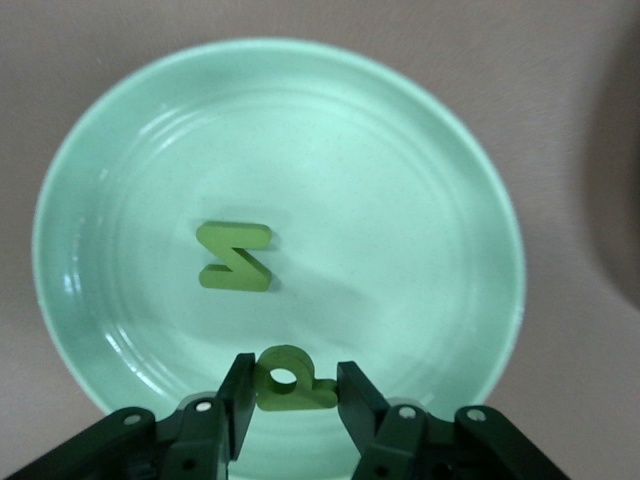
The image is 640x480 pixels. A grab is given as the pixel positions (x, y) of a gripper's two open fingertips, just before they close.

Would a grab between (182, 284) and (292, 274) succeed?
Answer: Yes

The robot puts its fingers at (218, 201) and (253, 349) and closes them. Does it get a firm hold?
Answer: No

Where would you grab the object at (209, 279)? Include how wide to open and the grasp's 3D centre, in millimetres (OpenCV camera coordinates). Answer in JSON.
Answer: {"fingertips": [[181, 240], [287, 268]], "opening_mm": 48, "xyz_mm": [-39, 4, 172]}

